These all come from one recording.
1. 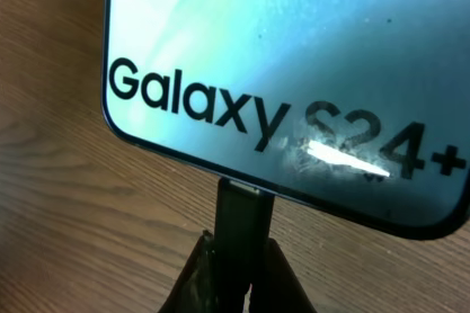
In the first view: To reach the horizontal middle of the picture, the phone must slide left.
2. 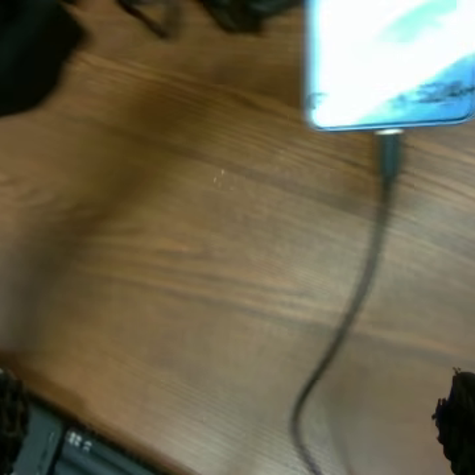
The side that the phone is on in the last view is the right.
